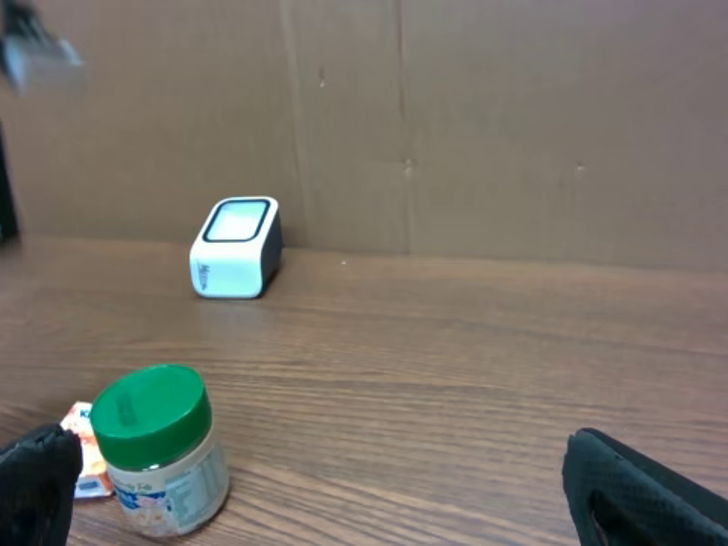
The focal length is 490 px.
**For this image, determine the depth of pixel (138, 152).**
Estimated at 742 mm.

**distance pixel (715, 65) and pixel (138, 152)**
Roughly 727 mm in a straight line.

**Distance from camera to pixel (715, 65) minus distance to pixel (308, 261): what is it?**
-186 mm.

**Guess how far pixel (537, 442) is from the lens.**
Roughly 345 mm from the viewpoint.

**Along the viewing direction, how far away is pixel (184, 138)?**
701 mm from the camera.

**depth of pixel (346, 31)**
Roughly 564 mm.

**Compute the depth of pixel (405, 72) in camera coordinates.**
Looks like 562 mm.

